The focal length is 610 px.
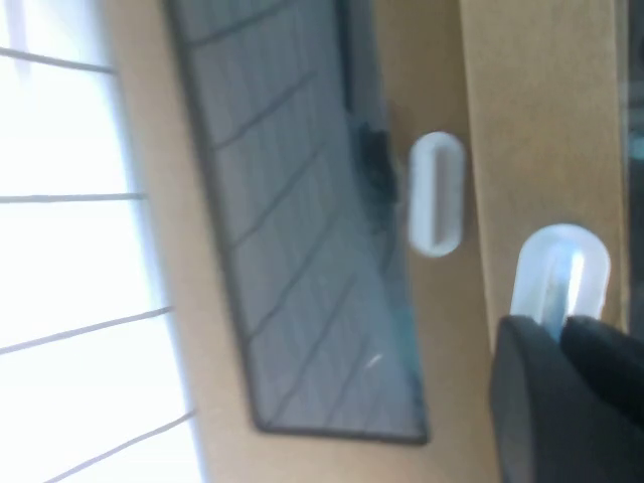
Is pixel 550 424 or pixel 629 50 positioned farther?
pixel 629 50

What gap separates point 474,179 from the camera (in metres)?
0.19

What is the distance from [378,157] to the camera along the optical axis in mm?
204

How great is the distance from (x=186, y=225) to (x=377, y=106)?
0.295 ft

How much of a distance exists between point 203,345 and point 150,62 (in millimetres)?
113

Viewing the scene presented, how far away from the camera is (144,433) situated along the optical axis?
0.798 ft

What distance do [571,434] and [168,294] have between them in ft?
0.66

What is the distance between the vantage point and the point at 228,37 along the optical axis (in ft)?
0.70

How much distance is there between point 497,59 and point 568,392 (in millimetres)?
114

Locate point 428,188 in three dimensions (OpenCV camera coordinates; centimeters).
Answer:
(3.6, -1.9, 19.4)

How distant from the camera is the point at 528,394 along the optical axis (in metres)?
0.09

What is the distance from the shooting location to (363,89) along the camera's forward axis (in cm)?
19.9

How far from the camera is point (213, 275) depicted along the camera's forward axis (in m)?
0.24

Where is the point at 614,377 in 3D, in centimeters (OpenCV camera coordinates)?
(4.5, 2.0, 9.2)

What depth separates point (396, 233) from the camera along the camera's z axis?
20.8 cm

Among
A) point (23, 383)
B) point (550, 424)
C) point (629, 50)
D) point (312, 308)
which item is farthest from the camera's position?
point (312, 308)

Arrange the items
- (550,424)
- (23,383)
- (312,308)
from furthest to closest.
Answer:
(312,308), (23,383), (550,424)

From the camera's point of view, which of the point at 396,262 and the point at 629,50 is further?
the point at 396,262

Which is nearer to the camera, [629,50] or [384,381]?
[629,50]

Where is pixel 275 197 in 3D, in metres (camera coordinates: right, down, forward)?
(-0.014, -0.019, 0.224)

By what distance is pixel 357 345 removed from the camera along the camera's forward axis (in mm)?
224

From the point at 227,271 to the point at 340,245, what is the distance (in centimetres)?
4.9

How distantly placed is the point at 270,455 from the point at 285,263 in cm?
8.2
